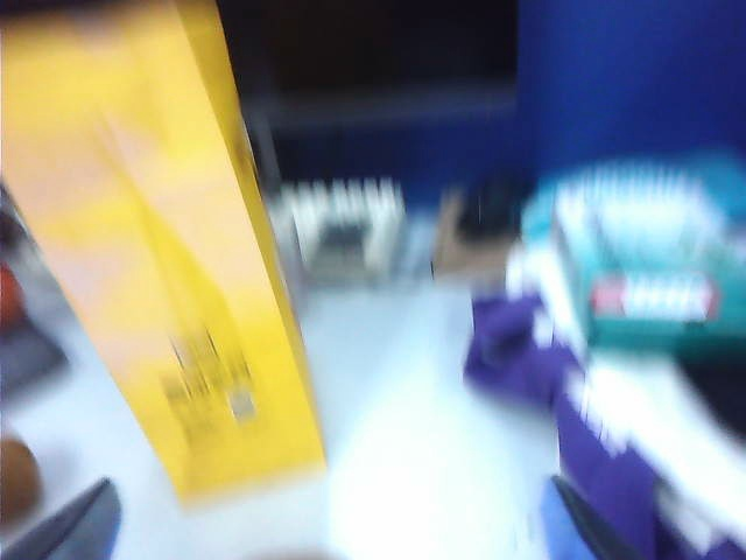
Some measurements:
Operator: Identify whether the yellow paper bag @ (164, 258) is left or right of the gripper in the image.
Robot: left
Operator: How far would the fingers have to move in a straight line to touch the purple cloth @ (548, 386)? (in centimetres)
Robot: 25.6
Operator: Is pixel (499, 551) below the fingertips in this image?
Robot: yes
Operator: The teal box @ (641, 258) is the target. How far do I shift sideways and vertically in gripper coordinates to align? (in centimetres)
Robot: right 17.0, down 8.4
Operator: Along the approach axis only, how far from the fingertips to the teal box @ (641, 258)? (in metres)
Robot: 0.236
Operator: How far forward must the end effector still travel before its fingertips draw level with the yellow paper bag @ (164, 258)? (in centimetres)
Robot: 15.8
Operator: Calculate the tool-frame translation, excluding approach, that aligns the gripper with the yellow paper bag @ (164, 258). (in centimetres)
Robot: left 9.7, down 4.3
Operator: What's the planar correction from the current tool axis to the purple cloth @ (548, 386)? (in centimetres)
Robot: right 10.8, down 14.4
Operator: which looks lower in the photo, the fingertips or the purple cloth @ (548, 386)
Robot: the fingertips
